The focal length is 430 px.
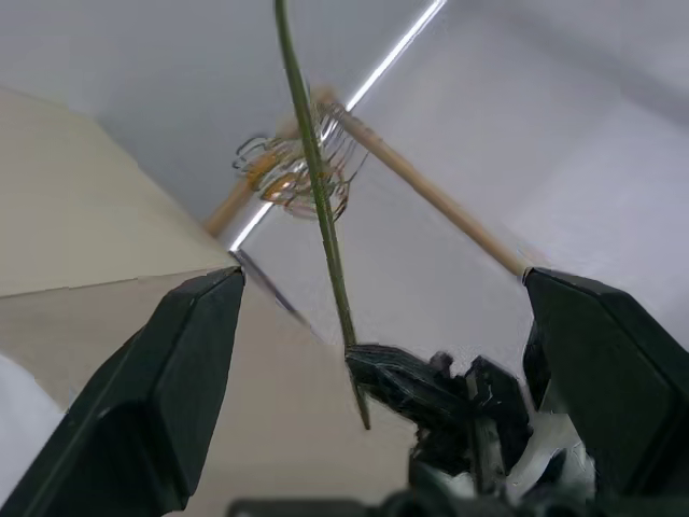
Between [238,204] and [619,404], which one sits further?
[238,204]

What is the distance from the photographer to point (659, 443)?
0.06 m

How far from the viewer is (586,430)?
8.0 centimetres

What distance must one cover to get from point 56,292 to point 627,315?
442mm

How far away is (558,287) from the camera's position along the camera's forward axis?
0.09m

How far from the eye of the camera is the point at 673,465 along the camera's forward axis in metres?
0.06

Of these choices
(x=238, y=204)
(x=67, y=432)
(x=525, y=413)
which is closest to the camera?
(x=67, y=432)

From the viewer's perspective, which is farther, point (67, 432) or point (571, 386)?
point (571, 386)

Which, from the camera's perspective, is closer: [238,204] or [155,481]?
[155,481]

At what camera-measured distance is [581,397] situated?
0.267 ft

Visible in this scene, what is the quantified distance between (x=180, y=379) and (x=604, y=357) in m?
0.07

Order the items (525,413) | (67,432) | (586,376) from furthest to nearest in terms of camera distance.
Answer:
(525,413) → (586,376) → (67,432)

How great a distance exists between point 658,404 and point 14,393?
1.098 ft

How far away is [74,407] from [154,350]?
0.01 metres

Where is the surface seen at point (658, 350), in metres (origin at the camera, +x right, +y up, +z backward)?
(0.050, -0.015, -0.067)

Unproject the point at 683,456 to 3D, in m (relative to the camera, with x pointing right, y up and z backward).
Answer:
(0.050, -0.029, -0.062)

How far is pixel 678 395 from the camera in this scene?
6.0 centimetres

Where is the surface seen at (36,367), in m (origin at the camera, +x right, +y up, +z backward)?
(-0.220, -0.078, -0.298)

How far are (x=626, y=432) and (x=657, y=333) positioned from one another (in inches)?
0.69

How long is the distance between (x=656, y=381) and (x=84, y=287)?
18.64 inches

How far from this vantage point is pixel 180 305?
0.248ft

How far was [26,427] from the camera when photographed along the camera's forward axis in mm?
251

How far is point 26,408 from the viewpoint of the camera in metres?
0.26
